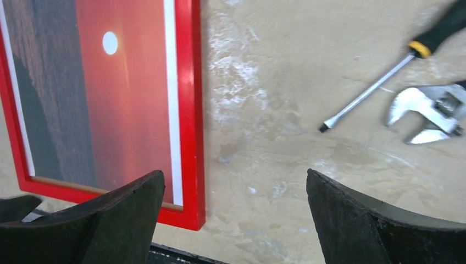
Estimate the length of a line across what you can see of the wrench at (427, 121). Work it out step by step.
Actual size ≈ 4.7 cm
Edges: (424, 86), (429, 142)
Size in the image = √((429 - 424)² + (142 - 86)²) = 56 px
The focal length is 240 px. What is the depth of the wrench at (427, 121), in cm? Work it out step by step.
Depth = focal length × actual size / size in the image = 240 × 4.7 / 56 = 20.1 cm
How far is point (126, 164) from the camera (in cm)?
32.4
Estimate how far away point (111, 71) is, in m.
0.298
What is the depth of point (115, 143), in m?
0.324
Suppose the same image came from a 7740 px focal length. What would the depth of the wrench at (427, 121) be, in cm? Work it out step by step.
Depth = focal length × actual size / size in the image = 7740 × 4.7 / 56 = 649.6 cm
